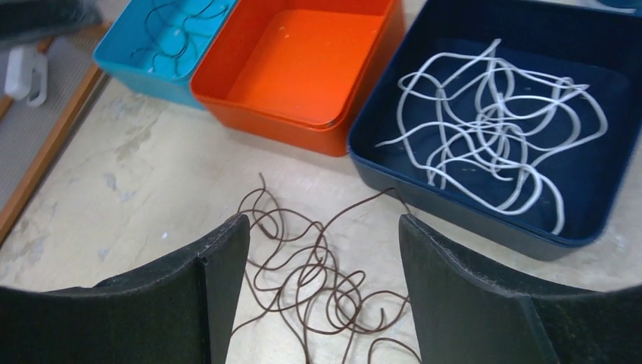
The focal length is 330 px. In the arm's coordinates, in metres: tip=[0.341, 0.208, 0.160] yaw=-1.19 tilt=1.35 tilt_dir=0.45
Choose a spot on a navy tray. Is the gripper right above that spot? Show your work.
Navy tray: at (454, 212)
Where the gripper would land: (378, 276)
Offset right in the picture ≈ 0.066 m
Offset up in the picture ≈ 0.038 m
Picture right, in the arm's axes = (cos(yaw), sin(yaw)) = (cos(-1.19), sin(-1.19)) = (0.372, -0.928)
Picture up, in the arm's axes = (-sin(yaw), cos(yaw)) = (0.928, 0.372)
Move = offset right * picture right + offset up * picture up = 0.066 * (0.372, -0.928) + 0.038 * (0.928, 0.372) = (0.060, -0.047) m
New position = tip + move = (0.341, 0.208) + (0.060, -0.047) = (0.401, 0.161) m
Distance to move = sqrt(0.060^2 + (-0.047)^2) = 0.076 m
Lined up (within 0.02 m)? 0.076 >= 0.02, so no
